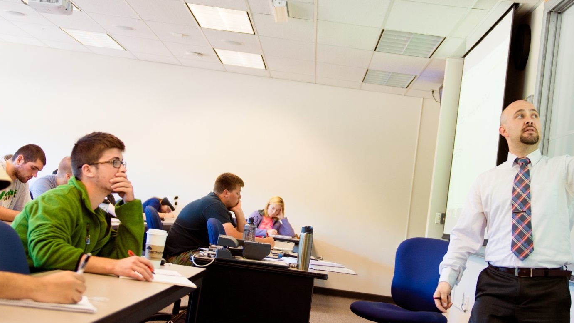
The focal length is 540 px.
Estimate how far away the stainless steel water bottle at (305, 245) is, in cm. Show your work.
Edges: (307, 226), (303, 270)
Physical span ≈ 24.8 cm
Span in pixels = sqrt((307 - 303)^2 + (270 - 226)^2) = 44 px
Depth = focal length * physical span / span in pixels = 540 * 24.8 / 44 = 304.4 cm
